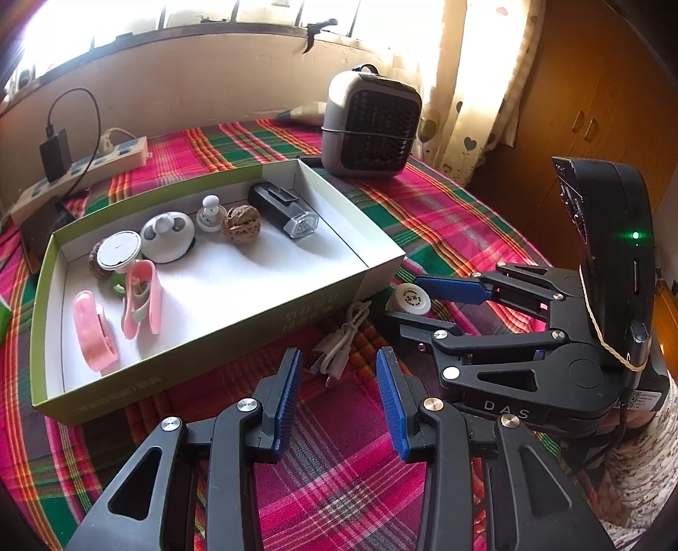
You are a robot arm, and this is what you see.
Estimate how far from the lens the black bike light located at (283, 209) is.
Roughly 0.193m
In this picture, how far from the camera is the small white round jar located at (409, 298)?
Roughly 0.165m
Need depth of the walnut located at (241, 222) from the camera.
Roughly 0.170m
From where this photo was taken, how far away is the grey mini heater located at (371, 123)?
Roughly 0.245m
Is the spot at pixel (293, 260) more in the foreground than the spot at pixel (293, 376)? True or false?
False
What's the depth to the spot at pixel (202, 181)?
Roughly 0.183m
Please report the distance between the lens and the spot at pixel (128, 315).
Roughly 0.110m
